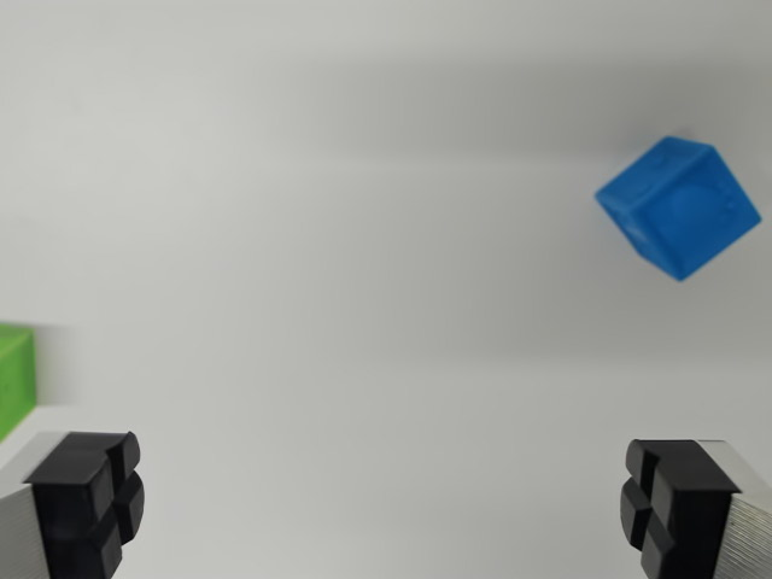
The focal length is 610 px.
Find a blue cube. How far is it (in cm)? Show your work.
Pixel: (679, 204)
Endpoints: (643, 157), (717, 252)
Size in the image = sqrt((717 - 643)^2 + (252 - 157)^2) = 120 px
True size ≈ 6.9 cm
Depth = focal length * true size / size in the image = 610 * 6.9 / 120 = 35.1 cm
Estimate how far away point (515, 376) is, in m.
0.409
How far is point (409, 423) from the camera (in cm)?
41.6
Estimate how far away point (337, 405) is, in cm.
41.0
